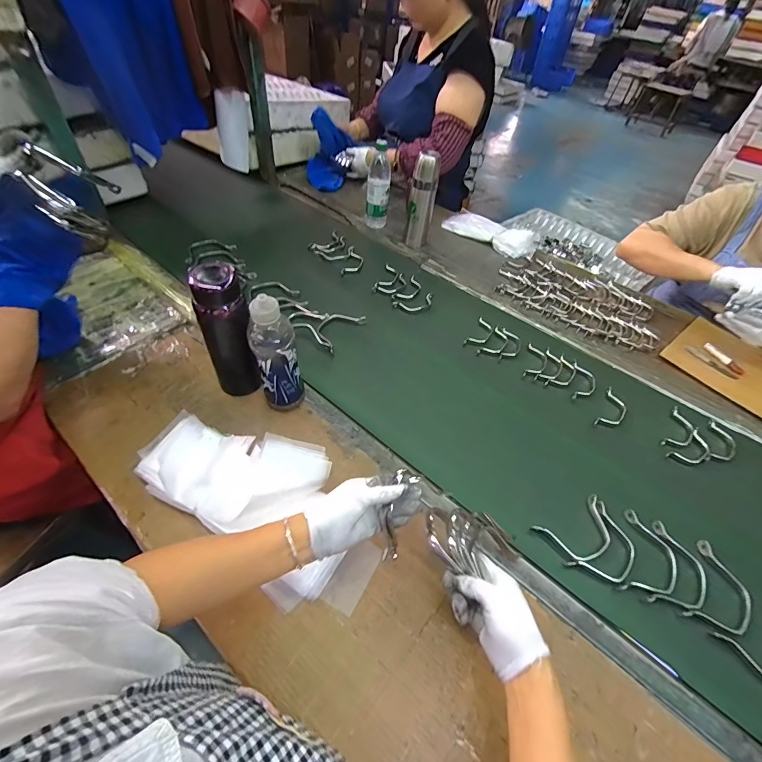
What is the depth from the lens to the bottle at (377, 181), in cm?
107.8
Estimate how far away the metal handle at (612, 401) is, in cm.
72.3
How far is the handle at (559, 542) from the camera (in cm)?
56.3
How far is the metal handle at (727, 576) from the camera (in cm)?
52.6
